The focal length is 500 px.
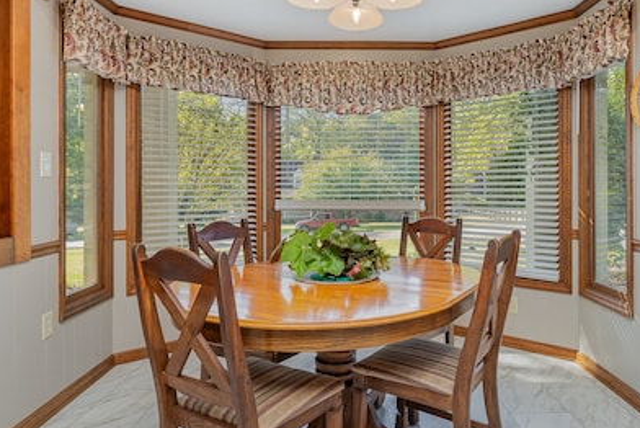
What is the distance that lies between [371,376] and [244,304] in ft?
1.89

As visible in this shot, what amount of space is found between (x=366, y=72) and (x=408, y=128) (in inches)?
22.9

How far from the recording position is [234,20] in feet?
11.9

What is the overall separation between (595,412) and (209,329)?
83.4 inches

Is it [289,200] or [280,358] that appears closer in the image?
[280,358]

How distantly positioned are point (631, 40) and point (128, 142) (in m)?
3.19

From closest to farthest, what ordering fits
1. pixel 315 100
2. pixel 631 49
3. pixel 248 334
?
pixel 248 334
pixel 631 49
pixel 315 100

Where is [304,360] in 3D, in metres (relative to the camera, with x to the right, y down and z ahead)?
(-0.09, 1.00, 3.50)

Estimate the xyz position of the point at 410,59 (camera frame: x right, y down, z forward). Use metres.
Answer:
(0.76, -1.29, 4.04)

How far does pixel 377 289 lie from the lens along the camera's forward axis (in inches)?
80.9

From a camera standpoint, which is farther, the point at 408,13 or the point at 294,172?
the point at 294,172

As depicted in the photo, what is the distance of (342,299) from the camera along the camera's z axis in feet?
6.25

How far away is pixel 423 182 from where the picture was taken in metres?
4.09

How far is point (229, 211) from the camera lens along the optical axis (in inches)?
159

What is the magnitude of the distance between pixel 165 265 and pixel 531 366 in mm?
2692

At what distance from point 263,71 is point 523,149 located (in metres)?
2.14

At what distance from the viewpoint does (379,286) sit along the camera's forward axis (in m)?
2.12

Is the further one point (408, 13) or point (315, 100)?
point (315, 100)

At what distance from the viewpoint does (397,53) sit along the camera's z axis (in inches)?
159

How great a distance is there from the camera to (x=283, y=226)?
4.22 meters

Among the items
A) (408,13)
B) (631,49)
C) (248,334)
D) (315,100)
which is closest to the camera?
(248,334)

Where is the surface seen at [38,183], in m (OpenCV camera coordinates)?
(-1.41, -0.16, 2.64)

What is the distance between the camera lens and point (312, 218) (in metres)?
4.21
